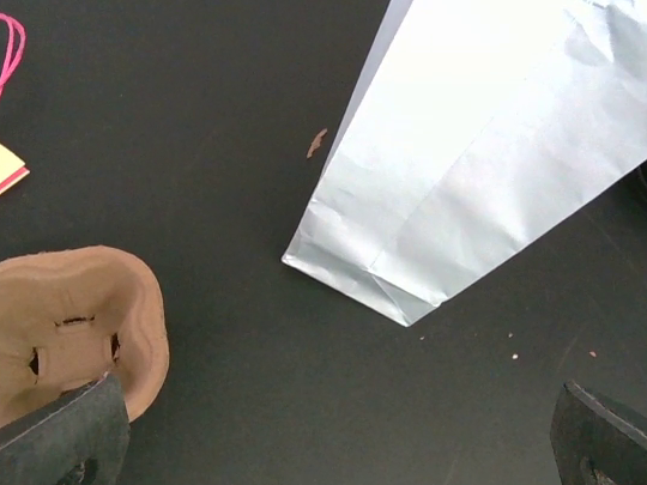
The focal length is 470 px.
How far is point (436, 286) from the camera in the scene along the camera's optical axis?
0.995ft

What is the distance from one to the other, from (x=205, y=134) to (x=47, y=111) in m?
0.125

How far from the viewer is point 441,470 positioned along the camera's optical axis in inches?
12.45

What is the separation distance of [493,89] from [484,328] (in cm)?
23.5

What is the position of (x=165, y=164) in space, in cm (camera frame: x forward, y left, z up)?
(38.4, 12.7, 6.3)

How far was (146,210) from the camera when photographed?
0.362 metres

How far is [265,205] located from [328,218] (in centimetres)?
10.8

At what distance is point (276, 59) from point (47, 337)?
32.4cm

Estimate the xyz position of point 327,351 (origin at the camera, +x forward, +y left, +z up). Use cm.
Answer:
(33.9, -0.3, -7.9)

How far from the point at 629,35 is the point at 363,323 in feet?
0.821

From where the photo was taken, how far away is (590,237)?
0.447 m

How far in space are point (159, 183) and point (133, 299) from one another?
13.3 centimetres

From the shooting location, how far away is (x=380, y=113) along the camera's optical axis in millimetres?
219

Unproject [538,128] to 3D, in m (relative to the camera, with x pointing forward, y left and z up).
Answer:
(0.194, -0.090, 0.048)

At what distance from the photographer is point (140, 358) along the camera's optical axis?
0.261 metres

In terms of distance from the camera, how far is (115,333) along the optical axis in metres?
0.295

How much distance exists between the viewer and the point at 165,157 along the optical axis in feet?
1.274

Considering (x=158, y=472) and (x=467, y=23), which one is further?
(x=158, y=472)

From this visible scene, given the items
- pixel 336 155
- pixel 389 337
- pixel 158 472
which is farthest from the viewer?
pixel 389 337

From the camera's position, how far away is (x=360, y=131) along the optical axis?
0.231 meters

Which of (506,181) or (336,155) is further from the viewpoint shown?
(336,155)

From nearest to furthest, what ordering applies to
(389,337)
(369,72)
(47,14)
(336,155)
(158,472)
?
(369,72) → (336,155) → (158,472) → (389,337) → (47,14)

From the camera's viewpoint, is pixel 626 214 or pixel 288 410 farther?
pixel 626 214
